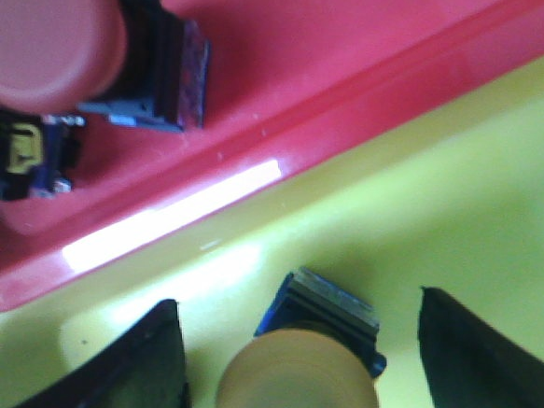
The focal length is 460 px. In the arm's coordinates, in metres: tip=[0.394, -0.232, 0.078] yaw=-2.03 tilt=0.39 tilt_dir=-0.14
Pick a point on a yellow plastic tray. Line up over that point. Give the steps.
Yellow plastic tray: pixel (486, 197)
Where the gripper would land: (307, 330)
Offset right in the image ≈ 0.060 m
Offset up in the image ≈ 0.033 m
Image right, in the arm's axes = (cos(yaw), sin(yaw)) = (cos(-2.03), sin(-2.03)) = (-0.443, -0.896)
Image up, in the arm's axes = (-sin(yaw), cos(yaw)) = (0.896, -0.443)
Move = offset right × image right + offset up × image up = 0.060 × (-0.443, -0.896) + 0.033 × (0.896, -0.443) = (0.003, -0.068) m
Goal = tip + move = (0.394, -0.232) + (0.003, -0.068) = (0.397, -0.300) m
Length of the move = √(0.003² + (-0.068)²) = 0.068 m
Lined up before moving (within 0.02 m)? 0.068 ≥ 0.02, so no
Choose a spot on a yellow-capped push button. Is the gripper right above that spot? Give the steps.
Yellow-capped push button: pixel (300, 406)
Where the gripper would land: (307, 330)
Offset right in the image ≈ 0.000 m
Offset up in the image ≈ -0.012 m
Image right, in the arm's axes = (cos(yaw), sin(yaw)) = (cos(-2.03), sin(-2.03)) = (-0.443, -0.896)
Image up, in the arm's axes = (-sin(yaw), cos(yaw)) = (0.896, -0.443)
Move = offset right × image right + offset up × image up = 0.000 × (-0.443, -0.896) + (-0.012) × (0.896, -0.443) = (-0.011, 0.005) m
Goal = tip + move = (0.394, -0.232) + (-0.011, 0.005) = (0.383, -0.227) m
Length of the move = √((-0.011)² + 0.005²) = 0.012 m
Lined up (within 0.02 m)? 0.012 < 0.02, so yes
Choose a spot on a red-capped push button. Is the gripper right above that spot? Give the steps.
Red-capped push button: pixel (55, 42)
Where the gripper would land: (307, 330)
Offset right in the image ≈ -0.049 m
Offset up in the image ≈ 0.067 m
Image right, in the arm's axes = (cos(yaw), sin(yaw)) = (cos(-2.03), sin(-2.03)) = (-0.443, -0.896)
Image up, in the arm's axes = (-sin(yaw), cos(yaw)) = (0.896, -0.443)
Move = offset right × image right + offset up × image up = -0.049 × (-0.443, -0.896) + 0.067 × (0.896, -0.443) = (0.082, 0.014) m
Goal = tip + move = (0.394, -0.232) + (0.082, 0.014) = (0.476, -0.218) m
Length of the move = √(0.082² + 0.014²) = 0.083 m
Lined up (within 0.02 m)? 0.083 ≥ 0.02, so no
